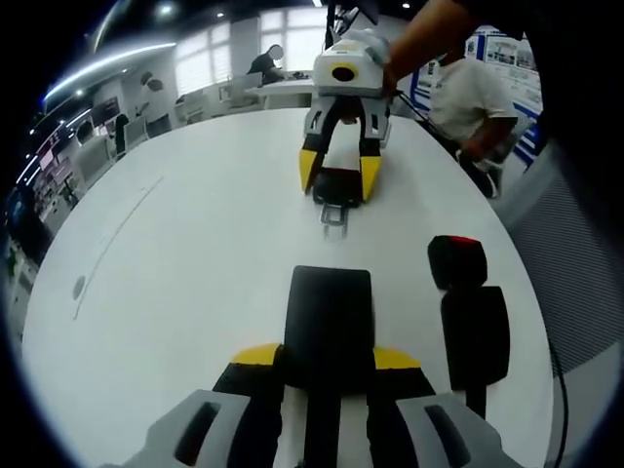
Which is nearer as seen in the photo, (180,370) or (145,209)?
(180,370)

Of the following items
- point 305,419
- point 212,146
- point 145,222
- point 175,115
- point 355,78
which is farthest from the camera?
point 175,115

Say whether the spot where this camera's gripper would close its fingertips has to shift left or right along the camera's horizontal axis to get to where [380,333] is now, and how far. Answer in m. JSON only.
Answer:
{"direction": "right", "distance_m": 0.037}

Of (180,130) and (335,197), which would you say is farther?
(180,130)

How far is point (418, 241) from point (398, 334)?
0.097 meters

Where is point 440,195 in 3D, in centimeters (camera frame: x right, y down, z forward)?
(16.2, -7.3, 24.1)

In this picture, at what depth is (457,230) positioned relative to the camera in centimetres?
19.9

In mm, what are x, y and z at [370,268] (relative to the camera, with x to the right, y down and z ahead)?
(40, 16, 165)

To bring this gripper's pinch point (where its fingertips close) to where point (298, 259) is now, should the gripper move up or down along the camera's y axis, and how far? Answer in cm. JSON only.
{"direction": "up", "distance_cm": 5.0}

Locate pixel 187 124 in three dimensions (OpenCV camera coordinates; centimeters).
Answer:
(-240.4, -224.7, 261.3)

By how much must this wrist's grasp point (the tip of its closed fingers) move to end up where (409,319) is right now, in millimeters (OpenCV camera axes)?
(61, -7, 21)

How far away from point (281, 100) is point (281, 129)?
2.320 m

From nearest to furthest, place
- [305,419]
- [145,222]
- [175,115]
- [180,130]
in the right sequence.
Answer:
[305,419]
[145,222]
[180,130]
[175,115]

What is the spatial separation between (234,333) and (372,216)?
16.7 centimetres

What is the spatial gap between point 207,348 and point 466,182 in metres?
0.409

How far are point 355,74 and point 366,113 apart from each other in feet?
0.163

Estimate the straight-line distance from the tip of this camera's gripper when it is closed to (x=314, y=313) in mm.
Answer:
28

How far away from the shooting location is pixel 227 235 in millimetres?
187

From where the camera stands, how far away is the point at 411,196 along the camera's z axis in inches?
9.22

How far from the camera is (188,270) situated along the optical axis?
6.27 inches

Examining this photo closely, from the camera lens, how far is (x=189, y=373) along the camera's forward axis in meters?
0.102

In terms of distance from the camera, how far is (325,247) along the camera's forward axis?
7.05 inches

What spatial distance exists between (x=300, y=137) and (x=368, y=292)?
341 mm

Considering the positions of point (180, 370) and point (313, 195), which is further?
point (313, 195)

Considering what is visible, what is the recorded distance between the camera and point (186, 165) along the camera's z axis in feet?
0.990

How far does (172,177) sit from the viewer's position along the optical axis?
10.83 inches

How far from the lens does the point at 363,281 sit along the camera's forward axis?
11.7cm
